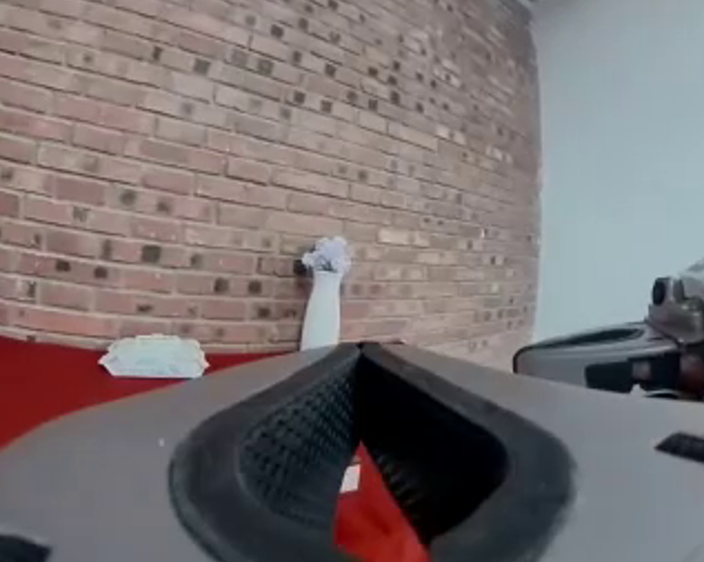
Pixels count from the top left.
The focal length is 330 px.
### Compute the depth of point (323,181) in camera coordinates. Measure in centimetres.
Seen from the camera, point (323,181) lies at a depth of 90.2 cm.

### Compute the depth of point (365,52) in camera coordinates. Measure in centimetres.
Seen from the camera, point (365,52) lies at a depth of 89.7 cm.

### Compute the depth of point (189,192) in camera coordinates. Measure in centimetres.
Seen from the camera, point (189,192) lies at a depth of 72.0 cm.

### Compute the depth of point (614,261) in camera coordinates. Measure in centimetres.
Seen from the camera, point (614,261) lies at a depth of 133.0 cm.

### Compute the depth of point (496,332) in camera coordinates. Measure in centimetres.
Seen from the camera, point (496,332) lies at a depth of 147.1 cm.

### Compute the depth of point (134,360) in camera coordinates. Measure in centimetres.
Seen from the camera, point (134,360) lies at a depth of 59.6 cm.

